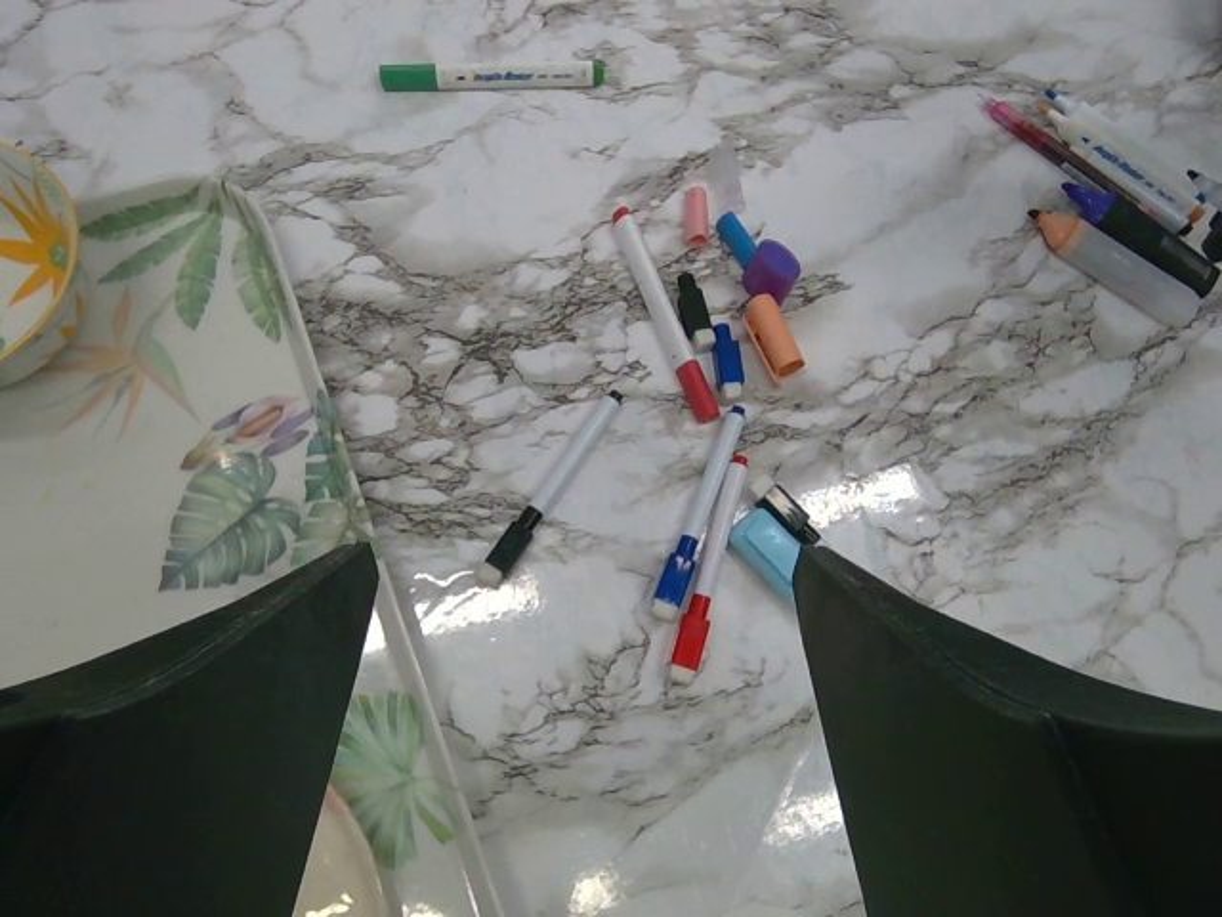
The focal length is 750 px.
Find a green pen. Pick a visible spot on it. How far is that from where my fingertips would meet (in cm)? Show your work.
Where the fingertips would meet: pixel (584, 562), depth ≈ 14.9 cm
Green pen: pixel (583, 75), depth ≈ 41.5 cm
Forward = object depth - fingertip depth = 41.5 - 14.9 = 26.6 cm
Right of the fingertips ≈ -1.2 cm
Down from the fingertips ≈ -23.8 cm
Distance = √(forward² + right² + down²) = √(26.6² + (-1.2)² + (-23.8)²) = 35.7 cm
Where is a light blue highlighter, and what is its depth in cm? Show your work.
Location: (760, 539)
Edges: (756, 571), (791, 536)
Span in pixels = √((791 - 756)² + (571 - 536)²) = 49 px
Physical span ≈ 2.3 cm
Depth = focal length · physical span / span in pixels = 750 · 2.3 / 49 = 35.2 cm
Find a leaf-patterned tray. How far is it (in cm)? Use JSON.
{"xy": [176, 476], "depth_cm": 34.0}
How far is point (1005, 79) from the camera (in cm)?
45.2
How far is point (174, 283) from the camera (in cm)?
36.5
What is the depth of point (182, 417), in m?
0.348
